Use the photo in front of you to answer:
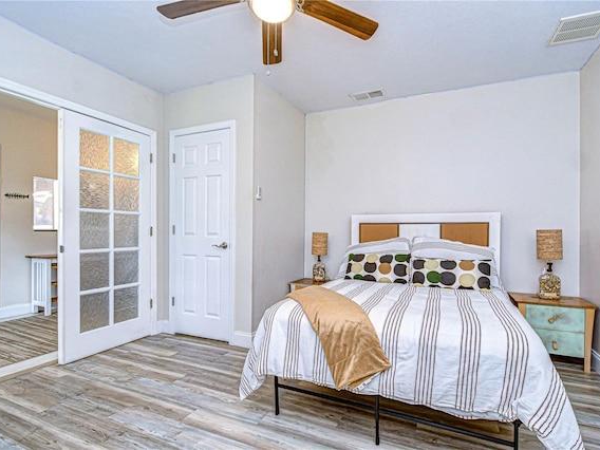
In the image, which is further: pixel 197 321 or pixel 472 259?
pixel 197 321

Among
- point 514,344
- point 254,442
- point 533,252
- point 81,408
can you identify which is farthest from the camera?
point 533,252

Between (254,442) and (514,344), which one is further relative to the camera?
(254,442)

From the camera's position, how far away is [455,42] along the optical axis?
2.62 metres

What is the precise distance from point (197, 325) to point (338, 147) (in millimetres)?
2697

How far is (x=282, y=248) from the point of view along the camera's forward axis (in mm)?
3817

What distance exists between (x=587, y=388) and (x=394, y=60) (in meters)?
3.06

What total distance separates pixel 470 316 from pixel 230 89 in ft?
9.91

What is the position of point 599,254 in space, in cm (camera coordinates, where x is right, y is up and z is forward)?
(251, -24, 263)

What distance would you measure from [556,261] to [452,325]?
2247 millimetres

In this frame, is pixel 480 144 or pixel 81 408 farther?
pixel 480 144

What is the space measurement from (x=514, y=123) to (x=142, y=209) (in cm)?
404

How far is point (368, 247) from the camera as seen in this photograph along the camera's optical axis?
3.39 meters

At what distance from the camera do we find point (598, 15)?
2.23 meters

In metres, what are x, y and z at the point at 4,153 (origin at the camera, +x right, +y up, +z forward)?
(-3.88, 0.94, 4.43)

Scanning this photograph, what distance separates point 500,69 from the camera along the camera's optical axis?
3025 millimetres

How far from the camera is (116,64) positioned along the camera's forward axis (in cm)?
315

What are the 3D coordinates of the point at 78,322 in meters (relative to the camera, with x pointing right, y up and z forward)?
(-1.98, -0.88, 3.00)

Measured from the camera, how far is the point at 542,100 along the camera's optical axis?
10.4ft

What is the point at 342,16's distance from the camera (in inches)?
73.0

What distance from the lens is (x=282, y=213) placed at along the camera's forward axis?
382cm

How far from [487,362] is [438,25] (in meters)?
2.34

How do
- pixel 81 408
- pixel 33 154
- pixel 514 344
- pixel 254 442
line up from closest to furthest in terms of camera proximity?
1. pixel 514 344
2. pixel 254 442
3. pixel 81 408
4. pixel 33 154
